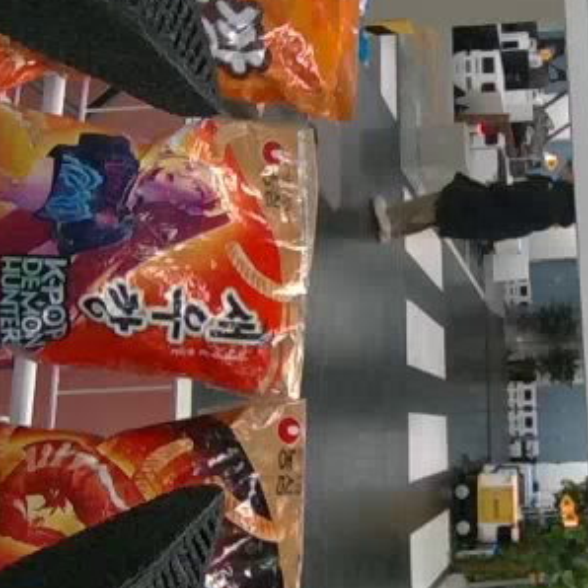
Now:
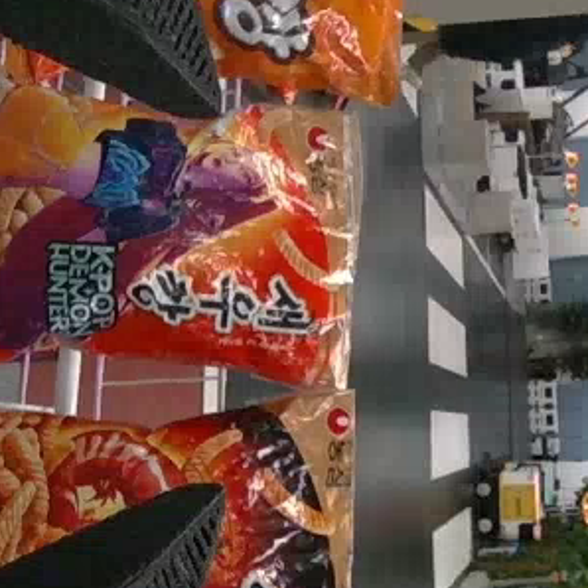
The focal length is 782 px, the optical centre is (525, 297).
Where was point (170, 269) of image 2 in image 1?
[122, 282]
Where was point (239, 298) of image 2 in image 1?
[191, 311]
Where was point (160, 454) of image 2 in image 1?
[110, 463]
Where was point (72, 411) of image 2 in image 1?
[26, 420]
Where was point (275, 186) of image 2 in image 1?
[228, 200]
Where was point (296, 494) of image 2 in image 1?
[246, 502]
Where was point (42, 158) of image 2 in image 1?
out of view
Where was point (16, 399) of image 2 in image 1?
out of view
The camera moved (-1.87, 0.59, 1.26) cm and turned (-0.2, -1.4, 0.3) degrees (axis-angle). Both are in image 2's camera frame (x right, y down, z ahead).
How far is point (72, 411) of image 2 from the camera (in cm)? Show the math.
In image 1: (26, 420)
Lens distortion: too large to triangulate
Depth by eye ≈ 45.6 cm
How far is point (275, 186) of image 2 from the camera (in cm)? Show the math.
In image 1: (228, 200)
Lens distortion: small
Without the rotation = (228, 200) rotated by (0.2, 1.4, -0.3) degrees = (249, 200)
Parallax in x = 249 - 275 = -26 px
Pixels from centre = 249 - 525 = -276 px
Depth = (focal length · move right - pixels from centre · move ahead) / parallax = (782 · (-1.87) - (-276) · 1.26) / (-26) = (-1462.34 - (-347.76)) / (-26) = -1114.58 / (-26) = 42.9 cm
